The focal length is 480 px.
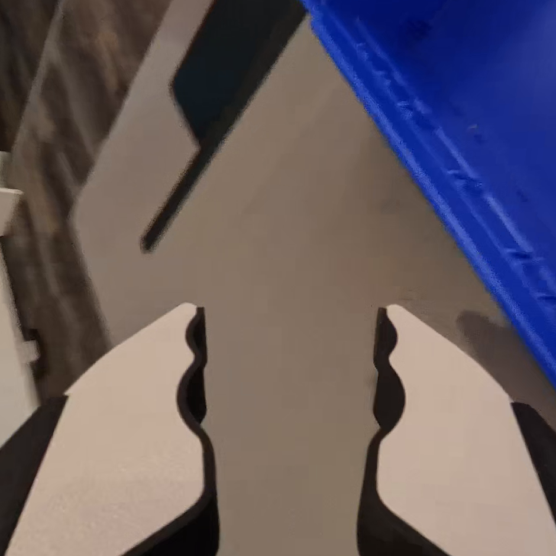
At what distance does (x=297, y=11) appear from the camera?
1.347 ft

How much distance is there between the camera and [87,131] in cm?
243.1

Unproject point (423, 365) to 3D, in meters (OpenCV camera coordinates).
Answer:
(0.031, 0.019, 0.100)

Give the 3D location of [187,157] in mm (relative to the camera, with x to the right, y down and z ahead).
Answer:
(-91, -119, 512)

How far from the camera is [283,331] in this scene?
1.312 ft

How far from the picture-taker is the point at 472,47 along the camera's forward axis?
301 millimetres

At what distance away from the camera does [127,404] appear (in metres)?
0.09

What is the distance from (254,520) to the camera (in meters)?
0.41

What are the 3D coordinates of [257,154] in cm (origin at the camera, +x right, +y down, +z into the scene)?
(-1.7, -10.6, 43.7)

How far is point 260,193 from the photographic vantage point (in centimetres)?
43.1

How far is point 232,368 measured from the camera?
0.45 m

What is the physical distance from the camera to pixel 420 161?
0.702 ft
